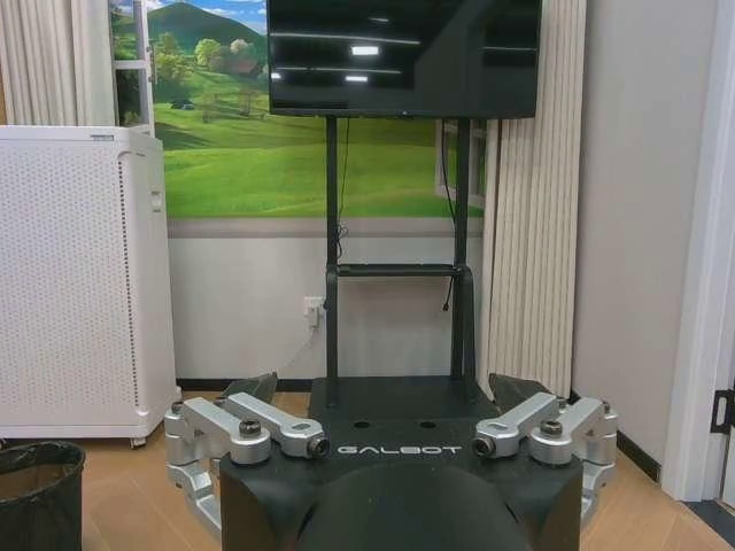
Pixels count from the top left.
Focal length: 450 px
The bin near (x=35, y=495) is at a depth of 900 mm.
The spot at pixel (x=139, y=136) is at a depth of 1439 mm.
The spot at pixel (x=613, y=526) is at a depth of 1200 mm.
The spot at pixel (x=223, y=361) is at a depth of 2009 mm.
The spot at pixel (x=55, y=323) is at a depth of 1437 mm.
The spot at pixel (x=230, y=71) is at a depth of 1809 mm.
